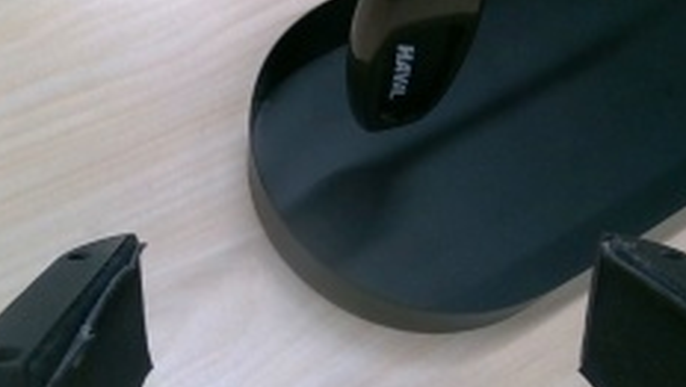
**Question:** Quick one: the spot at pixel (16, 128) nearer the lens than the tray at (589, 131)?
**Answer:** Yes

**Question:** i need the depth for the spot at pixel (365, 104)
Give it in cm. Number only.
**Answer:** 21.6

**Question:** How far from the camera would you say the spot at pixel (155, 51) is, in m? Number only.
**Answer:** 0.294

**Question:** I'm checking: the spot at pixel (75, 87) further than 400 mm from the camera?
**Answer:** No

